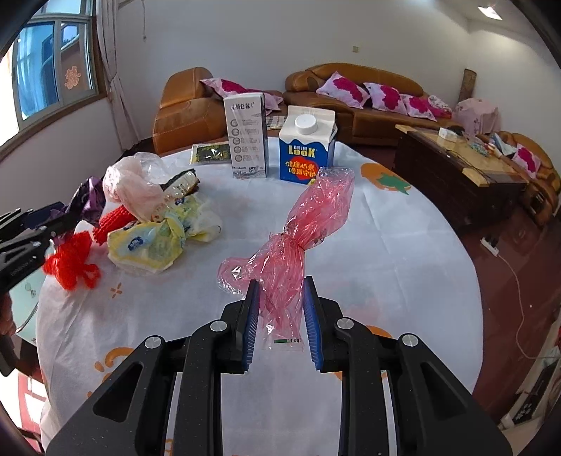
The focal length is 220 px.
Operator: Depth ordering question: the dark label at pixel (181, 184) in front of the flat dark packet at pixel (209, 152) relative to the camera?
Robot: yes
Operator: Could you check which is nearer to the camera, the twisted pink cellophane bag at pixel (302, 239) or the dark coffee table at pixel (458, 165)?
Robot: That's the twisted pink cellophane bag.
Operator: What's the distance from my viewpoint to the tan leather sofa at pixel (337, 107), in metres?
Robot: The depth is 1.639 metres.
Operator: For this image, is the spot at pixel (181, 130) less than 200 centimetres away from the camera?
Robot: yes
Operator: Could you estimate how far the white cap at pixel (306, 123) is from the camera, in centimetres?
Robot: Approximately 26.3 centimetres.
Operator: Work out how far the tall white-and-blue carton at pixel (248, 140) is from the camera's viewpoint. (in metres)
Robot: About 0.295 metres from the camera.
